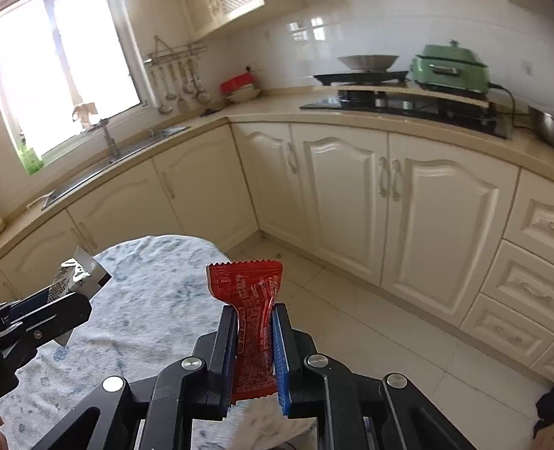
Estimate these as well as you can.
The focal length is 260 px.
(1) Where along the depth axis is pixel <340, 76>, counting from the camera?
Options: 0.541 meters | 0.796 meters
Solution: 0.796 meters
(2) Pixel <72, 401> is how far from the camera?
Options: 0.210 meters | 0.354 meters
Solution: 0.210 meters
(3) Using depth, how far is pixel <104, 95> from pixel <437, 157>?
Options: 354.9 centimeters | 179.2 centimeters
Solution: 179.2 centimeters
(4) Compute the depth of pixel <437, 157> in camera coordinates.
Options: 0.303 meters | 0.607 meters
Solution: 0.607 meters
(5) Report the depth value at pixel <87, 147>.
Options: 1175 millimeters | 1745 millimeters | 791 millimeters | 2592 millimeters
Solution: 1175 millimeters
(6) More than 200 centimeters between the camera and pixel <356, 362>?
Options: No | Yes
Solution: No
